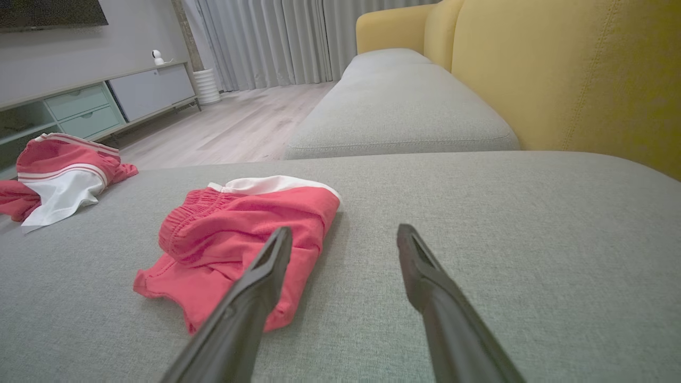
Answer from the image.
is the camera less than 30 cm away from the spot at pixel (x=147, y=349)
yes
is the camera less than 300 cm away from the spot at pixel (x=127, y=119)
yes
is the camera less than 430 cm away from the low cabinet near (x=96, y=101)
yes
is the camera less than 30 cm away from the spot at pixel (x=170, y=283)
yes
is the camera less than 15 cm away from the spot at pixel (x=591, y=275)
no
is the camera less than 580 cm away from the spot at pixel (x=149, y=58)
yes
